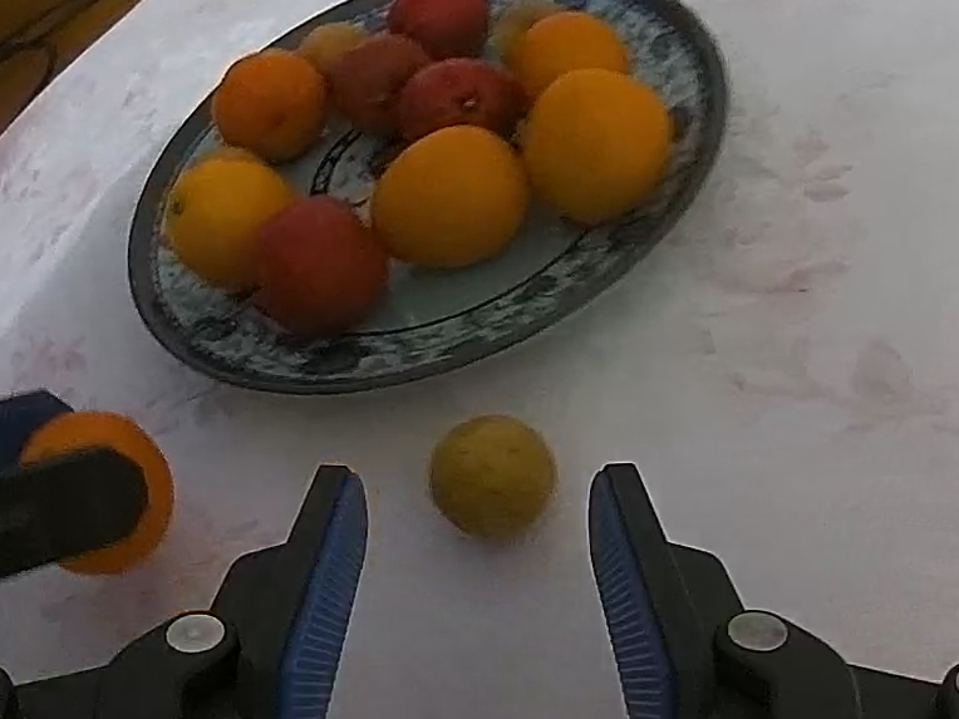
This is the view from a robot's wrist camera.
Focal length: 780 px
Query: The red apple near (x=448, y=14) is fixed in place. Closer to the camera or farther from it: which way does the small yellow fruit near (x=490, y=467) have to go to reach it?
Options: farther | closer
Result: farther
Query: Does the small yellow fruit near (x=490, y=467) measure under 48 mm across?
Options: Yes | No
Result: Yes
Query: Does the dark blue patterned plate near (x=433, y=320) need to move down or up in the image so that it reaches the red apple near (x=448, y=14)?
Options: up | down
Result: up
